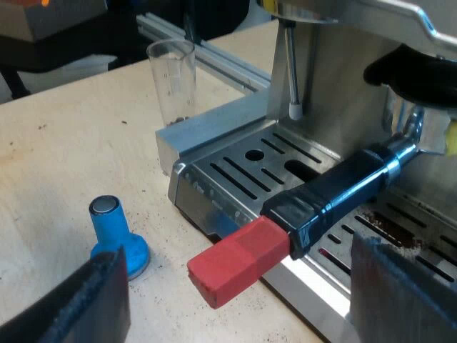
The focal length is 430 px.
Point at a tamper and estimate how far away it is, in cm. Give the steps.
Pixel: (117, 239)
Opposite edges: (90, 204), (136, 277)
Size in pixels = sqrt((136 - 90)^2 + (277 - 204)^2) = 86 px
Actual size: about 7.6 cm
Depth = focal length * actual size / size in pixels = 430 * 7.6 / 86 = 38.0 cm
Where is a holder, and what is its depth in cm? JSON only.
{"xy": [343, 189], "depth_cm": 22.6}
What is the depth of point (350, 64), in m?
0.365
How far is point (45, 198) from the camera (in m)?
0.469
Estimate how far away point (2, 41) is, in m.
1.016
